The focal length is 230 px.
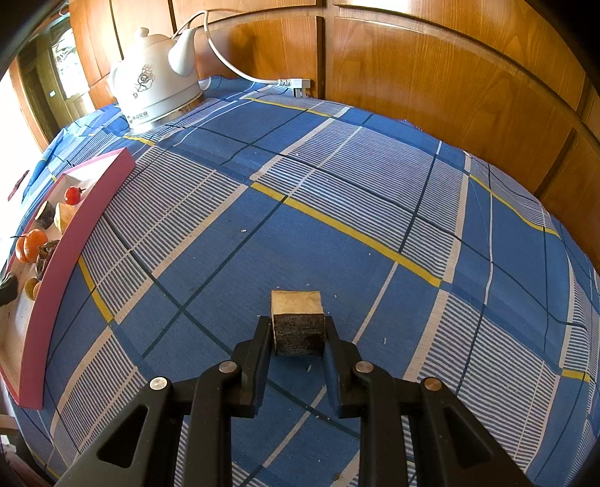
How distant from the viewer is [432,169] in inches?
7.69

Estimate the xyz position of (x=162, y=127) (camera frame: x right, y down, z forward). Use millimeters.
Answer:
(-207, -210, 271)

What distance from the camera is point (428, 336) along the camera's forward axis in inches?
4.67

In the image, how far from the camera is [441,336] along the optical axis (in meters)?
0.117

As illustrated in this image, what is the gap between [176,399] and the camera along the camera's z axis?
0.062m

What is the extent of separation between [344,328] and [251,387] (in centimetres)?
7.1

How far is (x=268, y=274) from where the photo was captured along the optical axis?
144mm

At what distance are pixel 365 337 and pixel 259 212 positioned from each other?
0.115m

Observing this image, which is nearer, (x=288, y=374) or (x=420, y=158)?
(x=288, y=374)

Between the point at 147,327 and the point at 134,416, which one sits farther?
the point at 147,327

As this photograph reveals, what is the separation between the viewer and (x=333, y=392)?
71 millimetres

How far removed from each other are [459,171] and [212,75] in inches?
20.13

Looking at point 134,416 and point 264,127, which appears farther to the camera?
point 264,127

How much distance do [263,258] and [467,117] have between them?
0.323 m

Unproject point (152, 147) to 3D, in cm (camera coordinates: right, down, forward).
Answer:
(-18.6, -14.9, 23.2)

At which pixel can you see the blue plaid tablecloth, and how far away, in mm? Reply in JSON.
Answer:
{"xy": [375, 180], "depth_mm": 187}

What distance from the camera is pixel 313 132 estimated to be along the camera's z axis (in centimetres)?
22.9

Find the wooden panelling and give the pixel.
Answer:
(431,56)

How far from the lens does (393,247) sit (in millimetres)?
151
